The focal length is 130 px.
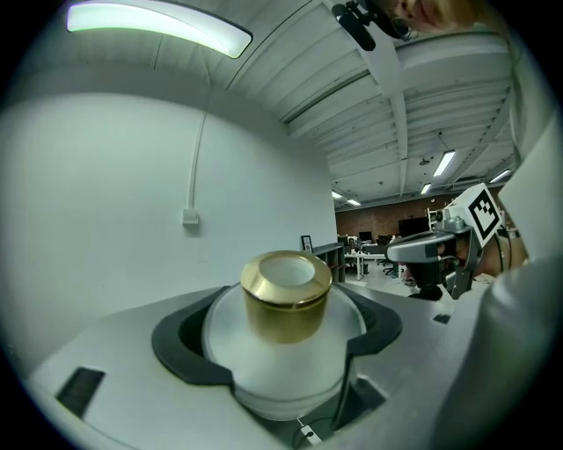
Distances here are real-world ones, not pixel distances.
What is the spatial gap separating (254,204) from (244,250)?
14.50 inches

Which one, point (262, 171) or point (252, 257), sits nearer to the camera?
point (252, 257)

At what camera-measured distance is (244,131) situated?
101.3 cm

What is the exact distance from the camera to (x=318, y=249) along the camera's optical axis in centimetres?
149.2

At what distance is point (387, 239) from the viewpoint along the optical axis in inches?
149.98

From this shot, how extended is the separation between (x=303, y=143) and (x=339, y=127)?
58.3cm

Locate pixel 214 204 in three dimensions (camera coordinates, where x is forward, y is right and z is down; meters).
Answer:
(0.804, -0.430, -0.128)

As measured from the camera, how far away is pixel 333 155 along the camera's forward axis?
2244mm

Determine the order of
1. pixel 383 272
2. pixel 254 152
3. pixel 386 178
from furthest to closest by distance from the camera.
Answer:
pixel 383 272 → pixel 386 178 → pixel 254 152

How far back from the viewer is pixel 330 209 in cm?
198.3

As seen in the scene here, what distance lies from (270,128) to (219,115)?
572 millimetres

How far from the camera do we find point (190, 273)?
0.657 meters

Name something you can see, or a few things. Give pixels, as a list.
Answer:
- bottle (286, 344)

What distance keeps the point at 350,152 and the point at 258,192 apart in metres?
2.140

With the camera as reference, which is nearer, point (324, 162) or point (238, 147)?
point (238, 147)

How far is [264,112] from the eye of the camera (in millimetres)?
1200

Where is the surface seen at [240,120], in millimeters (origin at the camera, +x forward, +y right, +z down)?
(984, -357, -922)

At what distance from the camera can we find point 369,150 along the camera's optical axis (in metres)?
1.993
